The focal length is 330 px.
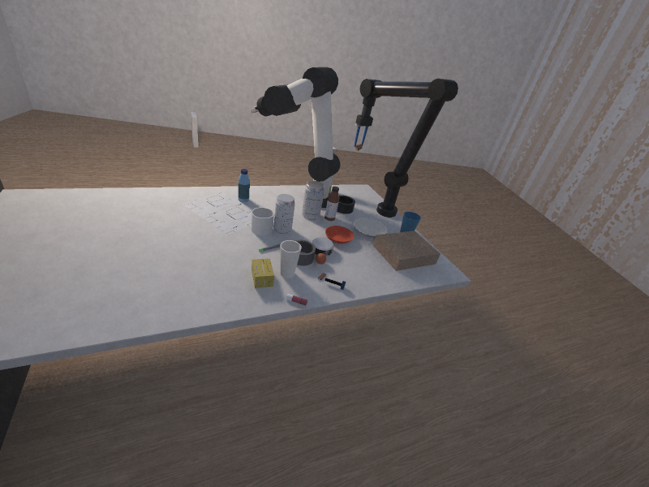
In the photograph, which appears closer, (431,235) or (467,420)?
(467,420)

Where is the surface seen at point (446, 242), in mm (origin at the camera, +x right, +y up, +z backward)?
(1029, 10, -2742)

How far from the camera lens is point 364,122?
61.32 inches

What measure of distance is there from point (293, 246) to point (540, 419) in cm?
143.0

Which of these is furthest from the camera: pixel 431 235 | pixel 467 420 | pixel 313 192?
pixel 431 235

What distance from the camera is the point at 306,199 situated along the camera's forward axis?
1.386 metres

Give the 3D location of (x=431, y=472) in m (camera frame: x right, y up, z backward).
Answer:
(0.407, -0.873, -1.240)

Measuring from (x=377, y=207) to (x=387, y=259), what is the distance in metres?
0.410

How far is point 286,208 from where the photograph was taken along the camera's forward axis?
123.3cm

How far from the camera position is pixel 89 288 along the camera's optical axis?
91.2 cm

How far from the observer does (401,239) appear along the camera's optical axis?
130.9 centimetres

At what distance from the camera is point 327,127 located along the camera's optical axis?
1382 millimetres

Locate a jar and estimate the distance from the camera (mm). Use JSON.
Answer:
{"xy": [284, 213], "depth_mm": 1245}

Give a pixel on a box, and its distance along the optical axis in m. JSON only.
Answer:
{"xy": [406, 250], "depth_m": 1.248}

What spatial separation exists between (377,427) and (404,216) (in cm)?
88.7

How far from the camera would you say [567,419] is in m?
1.527

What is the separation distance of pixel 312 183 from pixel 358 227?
279mm

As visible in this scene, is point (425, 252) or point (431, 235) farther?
point (431, 235)

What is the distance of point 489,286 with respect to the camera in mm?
2316
